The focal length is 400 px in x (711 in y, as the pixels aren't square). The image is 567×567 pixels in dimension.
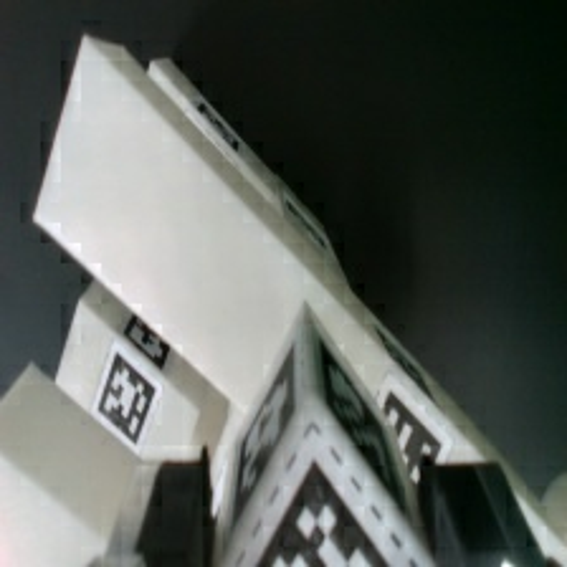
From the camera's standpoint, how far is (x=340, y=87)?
0.668ft

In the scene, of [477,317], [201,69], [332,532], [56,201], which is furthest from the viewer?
[477,317]

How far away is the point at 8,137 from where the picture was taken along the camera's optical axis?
193 millimetres

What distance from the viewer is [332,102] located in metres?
0.20

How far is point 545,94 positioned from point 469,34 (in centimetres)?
4.8

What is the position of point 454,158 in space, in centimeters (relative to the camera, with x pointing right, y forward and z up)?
(8.9, 21.4, 3.6)

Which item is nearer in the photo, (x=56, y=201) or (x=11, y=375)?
(x=56, y=201)

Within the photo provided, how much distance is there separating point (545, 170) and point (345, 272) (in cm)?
11.4

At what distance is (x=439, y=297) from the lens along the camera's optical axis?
22.5 cm

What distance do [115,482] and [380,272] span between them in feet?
0.47

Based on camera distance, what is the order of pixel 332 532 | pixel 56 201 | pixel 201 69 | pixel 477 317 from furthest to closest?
pixel 477 317 > pixel 201 69 > pixel 56 201 > pixel 332 532

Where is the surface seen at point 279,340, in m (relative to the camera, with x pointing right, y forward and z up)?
(-0.002, 0.114, -0.010)

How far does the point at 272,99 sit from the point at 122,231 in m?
0.11

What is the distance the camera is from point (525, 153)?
0.712 ft

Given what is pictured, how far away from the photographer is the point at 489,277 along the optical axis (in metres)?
0.23

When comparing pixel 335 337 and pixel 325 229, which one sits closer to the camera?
pixel 335 337

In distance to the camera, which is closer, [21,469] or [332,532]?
[332,532]

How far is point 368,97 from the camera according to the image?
0.675 feet

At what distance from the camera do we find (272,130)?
0.668 feet

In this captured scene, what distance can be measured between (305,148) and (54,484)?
5.40 inches

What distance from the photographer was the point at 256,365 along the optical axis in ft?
0.38

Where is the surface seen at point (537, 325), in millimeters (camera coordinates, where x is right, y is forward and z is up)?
(145, 233, -15)
